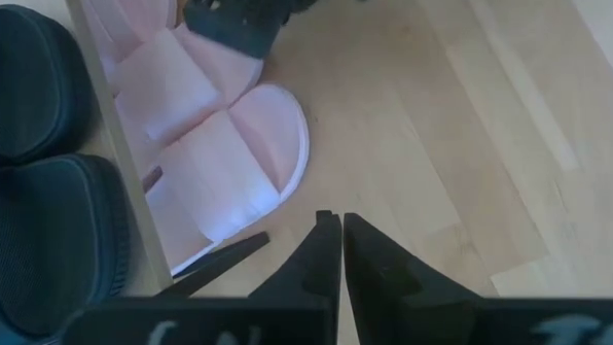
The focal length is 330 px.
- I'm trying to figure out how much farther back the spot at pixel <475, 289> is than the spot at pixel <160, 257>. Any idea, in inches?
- Estimated 3 in.
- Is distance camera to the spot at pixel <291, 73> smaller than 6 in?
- No.
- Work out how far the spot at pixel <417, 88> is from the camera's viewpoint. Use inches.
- About 11 in from the camera.
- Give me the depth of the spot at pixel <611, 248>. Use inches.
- The camera is 9 in from the spot at pixel <611, 248>.
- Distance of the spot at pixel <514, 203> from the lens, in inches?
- 10 in, roughly.
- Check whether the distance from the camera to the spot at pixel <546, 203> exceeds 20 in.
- No.
